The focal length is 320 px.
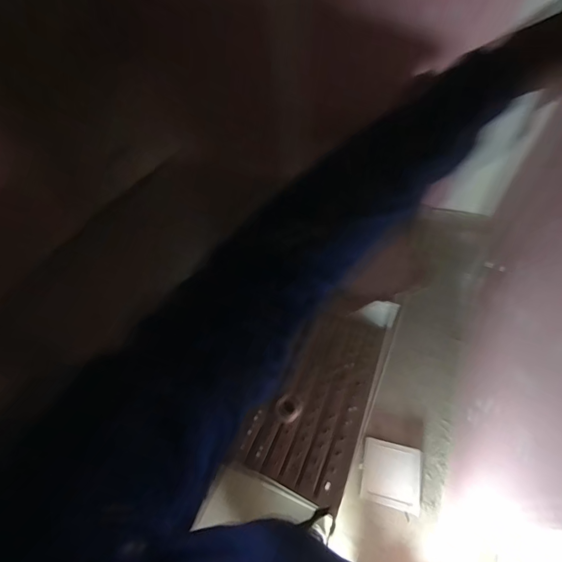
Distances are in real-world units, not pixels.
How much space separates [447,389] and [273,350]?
56.87 inches

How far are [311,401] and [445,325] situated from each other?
84.5cm

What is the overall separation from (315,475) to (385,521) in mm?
451

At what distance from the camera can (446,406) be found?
4.520 ft

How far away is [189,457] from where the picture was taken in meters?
0.251

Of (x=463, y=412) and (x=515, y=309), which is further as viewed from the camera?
(x=463, y=412)

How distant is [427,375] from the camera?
1.478 m

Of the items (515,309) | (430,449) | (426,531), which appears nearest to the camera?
(515,309)

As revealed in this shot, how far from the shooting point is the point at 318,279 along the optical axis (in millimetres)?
279

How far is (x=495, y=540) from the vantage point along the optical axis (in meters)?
1.053

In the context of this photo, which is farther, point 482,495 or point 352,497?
point 352,497

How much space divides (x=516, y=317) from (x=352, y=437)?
2.238ft

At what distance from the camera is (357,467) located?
127.8 cm

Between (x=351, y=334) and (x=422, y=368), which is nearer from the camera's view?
(x=351, y=334)

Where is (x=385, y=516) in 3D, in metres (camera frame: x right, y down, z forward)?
(0.402, 0.902, 1.193)

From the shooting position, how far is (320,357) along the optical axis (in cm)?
123.7

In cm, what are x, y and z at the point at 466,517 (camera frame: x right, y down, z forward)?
(67.5, 85.9, 111.7)

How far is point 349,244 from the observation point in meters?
0.283

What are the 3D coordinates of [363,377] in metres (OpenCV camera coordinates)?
(0.315, 0.366, 1.186)

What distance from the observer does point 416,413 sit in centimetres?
140.6

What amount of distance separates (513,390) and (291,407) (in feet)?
2.280

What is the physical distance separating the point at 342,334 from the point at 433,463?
0.647 m

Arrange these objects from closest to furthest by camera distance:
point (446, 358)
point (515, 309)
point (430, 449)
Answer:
point (515, 309), point (430, 449), point (446, 358)
